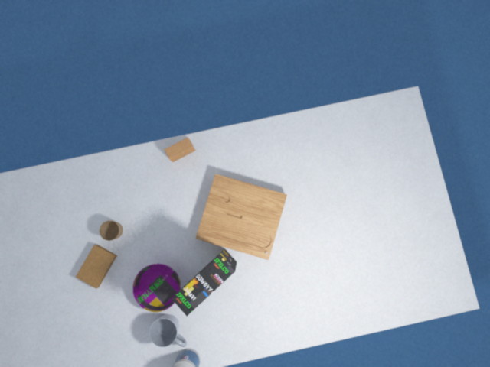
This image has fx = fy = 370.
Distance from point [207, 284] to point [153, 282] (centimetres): 27
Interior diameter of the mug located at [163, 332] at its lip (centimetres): 7
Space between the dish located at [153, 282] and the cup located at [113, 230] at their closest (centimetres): 11
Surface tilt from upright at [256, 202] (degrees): 90
